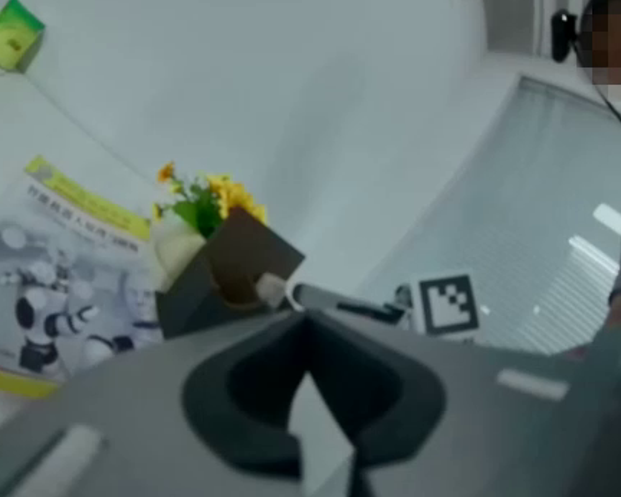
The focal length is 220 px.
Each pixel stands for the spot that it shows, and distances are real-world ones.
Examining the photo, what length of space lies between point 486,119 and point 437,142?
0.948 ft

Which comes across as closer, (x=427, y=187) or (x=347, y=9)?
(x=347, y=9)

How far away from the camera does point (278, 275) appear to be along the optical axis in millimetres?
316

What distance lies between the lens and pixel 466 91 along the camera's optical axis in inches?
31.97

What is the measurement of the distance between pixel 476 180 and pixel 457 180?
73 mm

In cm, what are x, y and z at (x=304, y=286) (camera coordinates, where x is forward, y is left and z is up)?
(25.2, 0.7, -4.4)

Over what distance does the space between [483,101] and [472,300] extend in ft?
3.951

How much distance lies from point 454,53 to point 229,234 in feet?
4.331

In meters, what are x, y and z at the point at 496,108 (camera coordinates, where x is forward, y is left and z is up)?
(0.711, -0.913, 0.623)

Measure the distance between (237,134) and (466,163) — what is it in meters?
0.859

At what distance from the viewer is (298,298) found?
0.814ft

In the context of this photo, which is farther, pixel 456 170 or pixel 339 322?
pixel 456 170

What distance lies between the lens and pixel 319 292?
243 millimetres

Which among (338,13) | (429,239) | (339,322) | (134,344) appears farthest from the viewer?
(429,239)

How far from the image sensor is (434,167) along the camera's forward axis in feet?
2.544

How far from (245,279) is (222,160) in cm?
36.3

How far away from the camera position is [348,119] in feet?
2.031

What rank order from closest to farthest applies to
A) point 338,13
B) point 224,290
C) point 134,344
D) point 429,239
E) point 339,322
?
point 339,322 → point 134,344 → point 224,290 → point 338,13 → point 429,239

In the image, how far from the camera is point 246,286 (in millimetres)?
268

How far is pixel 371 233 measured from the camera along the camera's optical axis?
79.9 cm

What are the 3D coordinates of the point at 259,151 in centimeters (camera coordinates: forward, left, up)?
(52.7, 13.7, 25.6)

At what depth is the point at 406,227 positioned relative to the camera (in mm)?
752
